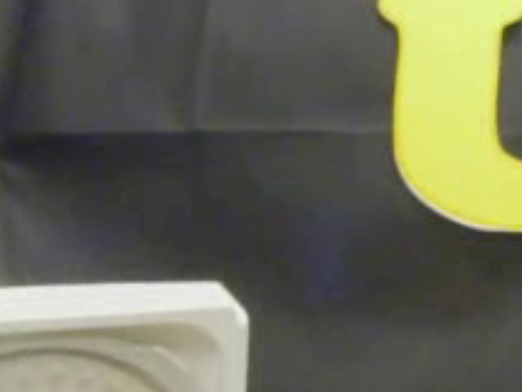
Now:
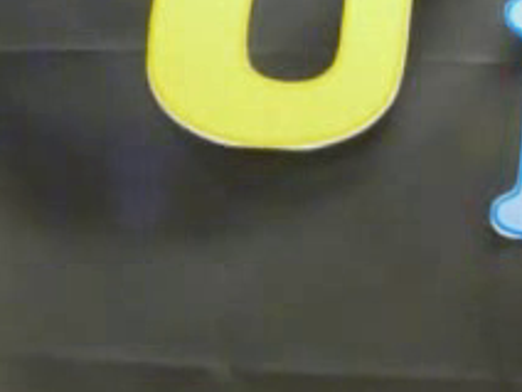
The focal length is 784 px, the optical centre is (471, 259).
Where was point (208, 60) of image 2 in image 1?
[458, 142]
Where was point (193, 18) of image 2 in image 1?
[439, 99]
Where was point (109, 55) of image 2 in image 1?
[351, 136]
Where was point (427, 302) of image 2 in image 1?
out of view
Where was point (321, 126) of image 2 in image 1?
out of view
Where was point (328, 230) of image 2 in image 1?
out of view
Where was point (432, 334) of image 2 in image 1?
out of view
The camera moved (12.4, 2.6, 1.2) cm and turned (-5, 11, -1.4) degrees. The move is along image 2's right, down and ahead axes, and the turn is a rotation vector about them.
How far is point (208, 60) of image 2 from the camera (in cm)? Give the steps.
Same point in image 1: (458, 142)
Lens distortion: too large to triangulate
Depth by eye ~ 84.3 cm
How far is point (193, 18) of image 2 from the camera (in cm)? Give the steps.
Same point in image 1: (439, 99)
Lens distortion: too large to triangulate
Depth by eye ~ 83.4 cm
